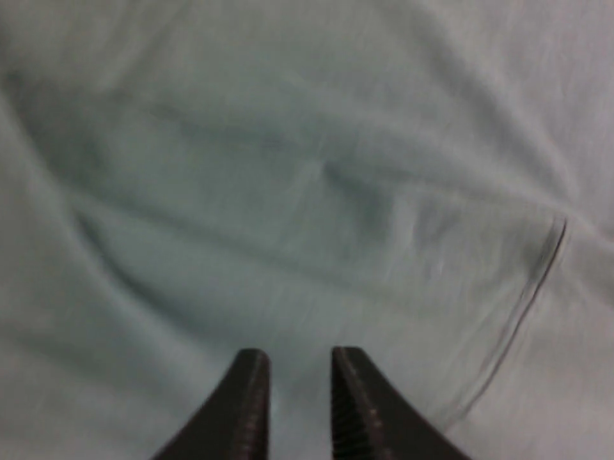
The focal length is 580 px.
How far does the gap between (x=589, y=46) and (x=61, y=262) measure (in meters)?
0.233

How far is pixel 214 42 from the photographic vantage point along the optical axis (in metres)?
0.249

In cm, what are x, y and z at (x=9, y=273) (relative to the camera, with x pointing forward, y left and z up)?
(22.5, 11.8, -1.7)

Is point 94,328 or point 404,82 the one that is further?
point 404,82

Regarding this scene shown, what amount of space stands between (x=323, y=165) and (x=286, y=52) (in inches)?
2.09

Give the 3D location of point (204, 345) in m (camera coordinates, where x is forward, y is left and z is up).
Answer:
(0.218, 0.039, -0.044)

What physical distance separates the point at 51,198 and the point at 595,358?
218 millimetres

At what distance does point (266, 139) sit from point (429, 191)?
0.069 m

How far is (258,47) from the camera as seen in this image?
0.248 m

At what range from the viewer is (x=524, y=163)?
0.236 m

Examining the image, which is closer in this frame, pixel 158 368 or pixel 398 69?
pixel 158 368

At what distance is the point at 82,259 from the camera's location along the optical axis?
226mm

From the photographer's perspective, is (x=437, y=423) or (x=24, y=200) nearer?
(x=437, y=423)

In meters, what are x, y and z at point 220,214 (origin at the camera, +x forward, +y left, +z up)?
(0.230, 0.034, 0.006)

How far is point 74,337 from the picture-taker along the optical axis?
8.62 inches

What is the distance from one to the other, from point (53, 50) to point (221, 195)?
0.100 metres

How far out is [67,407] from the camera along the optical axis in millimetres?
212

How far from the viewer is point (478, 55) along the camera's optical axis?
0.813 feet

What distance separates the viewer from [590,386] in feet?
0.703

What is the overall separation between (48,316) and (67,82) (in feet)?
0.329

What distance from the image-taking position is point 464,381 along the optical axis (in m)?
0.214
